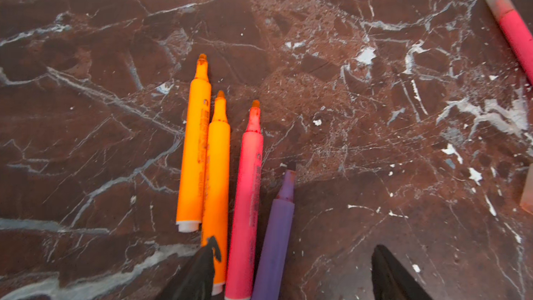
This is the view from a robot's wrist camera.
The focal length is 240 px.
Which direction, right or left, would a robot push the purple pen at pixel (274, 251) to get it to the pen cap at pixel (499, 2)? right
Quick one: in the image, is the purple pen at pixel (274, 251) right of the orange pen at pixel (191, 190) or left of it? right
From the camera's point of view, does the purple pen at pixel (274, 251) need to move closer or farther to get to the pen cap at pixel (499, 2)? farther
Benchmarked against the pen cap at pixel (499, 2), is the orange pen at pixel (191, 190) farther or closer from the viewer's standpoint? closer
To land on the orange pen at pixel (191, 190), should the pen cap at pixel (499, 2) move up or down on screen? down
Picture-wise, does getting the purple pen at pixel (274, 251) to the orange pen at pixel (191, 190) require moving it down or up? up
